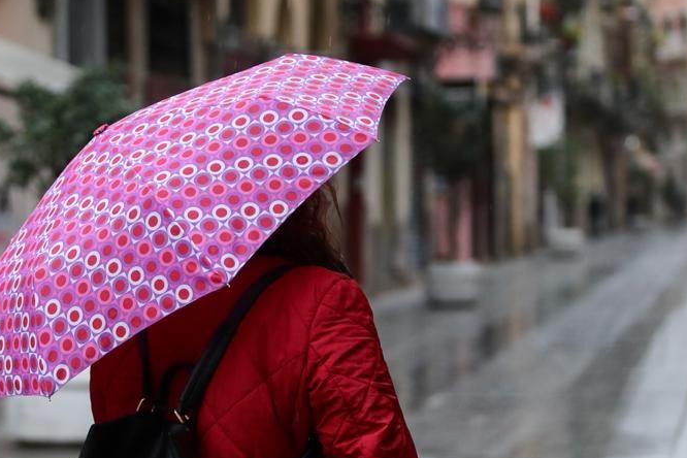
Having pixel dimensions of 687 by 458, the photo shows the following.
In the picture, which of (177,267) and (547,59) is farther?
(547,59)

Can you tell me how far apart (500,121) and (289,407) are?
43.8 m

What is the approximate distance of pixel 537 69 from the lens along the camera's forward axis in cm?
5037

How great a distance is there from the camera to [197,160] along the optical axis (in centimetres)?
321

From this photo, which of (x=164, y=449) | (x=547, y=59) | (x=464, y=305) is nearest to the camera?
(x=164, y=449)

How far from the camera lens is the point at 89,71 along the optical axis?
1291 centimetres

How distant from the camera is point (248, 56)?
77.5 feet

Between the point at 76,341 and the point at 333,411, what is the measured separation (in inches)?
18.1

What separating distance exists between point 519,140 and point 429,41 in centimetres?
1814

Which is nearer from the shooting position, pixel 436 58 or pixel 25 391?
pixel 25 391

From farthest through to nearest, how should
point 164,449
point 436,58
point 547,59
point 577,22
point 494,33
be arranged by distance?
point 577,22
point 547,59
point 494,33
point 436,58
point 164,449

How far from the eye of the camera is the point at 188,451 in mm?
3103

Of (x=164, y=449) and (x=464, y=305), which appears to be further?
(x=464, y=305)

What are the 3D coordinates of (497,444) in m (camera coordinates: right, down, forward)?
(1.00, 1.40, 11.88)

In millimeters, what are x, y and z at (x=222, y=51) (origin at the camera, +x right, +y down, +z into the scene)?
(-1497, -2199, 22684)

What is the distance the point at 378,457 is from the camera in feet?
10.0

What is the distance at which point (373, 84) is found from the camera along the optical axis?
354 cm

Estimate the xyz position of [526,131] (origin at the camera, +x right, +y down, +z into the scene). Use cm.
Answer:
(518, -276, 5171)

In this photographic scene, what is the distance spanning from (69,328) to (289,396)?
0.40 meters

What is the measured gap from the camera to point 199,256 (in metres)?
3.10

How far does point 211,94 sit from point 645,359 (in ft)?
48.7

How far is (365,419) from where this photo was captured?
3.06 m

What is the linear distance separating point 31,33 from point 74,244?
554 inches
